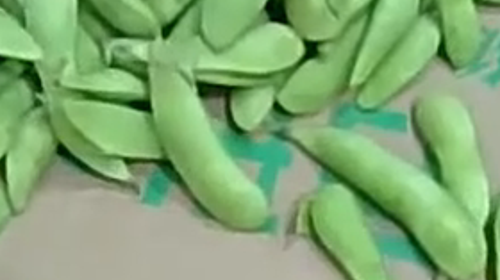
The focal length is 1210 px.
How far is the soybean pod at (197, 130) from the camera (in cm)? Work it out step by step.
Opposite edges: (154, 41), (256, 230)
True size ≈ 5.4 cm
Size in the image = sqrt((256 - 154)^2 + (230 - 41)^2) = 215 px
Depth = focal length * true size / size in the image = 1210 * 5.4 / 215 = 30.4 cm
